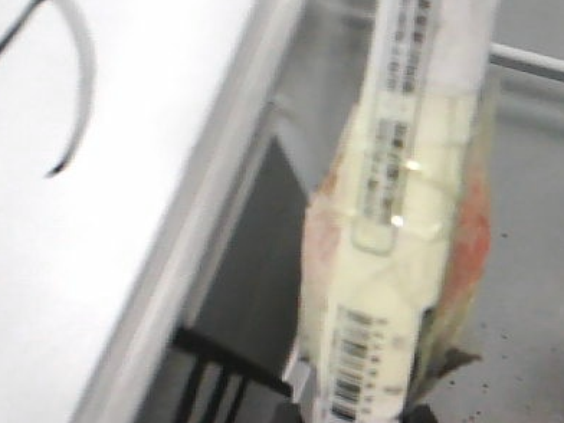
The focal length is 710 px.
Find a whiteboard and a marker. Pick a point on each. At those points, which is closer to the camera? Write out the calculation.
Whiteboard: at (17, 255), depth ≈ 20.8 cm
Marker: at (396, 199), depth ≈ 9.1 cm
Compare the depths: 9.1 < 20.8
Closer: marker
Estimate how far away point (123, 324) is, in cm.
23.5
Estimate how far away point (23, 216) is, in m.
0.208
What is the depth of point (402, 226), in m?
0.092
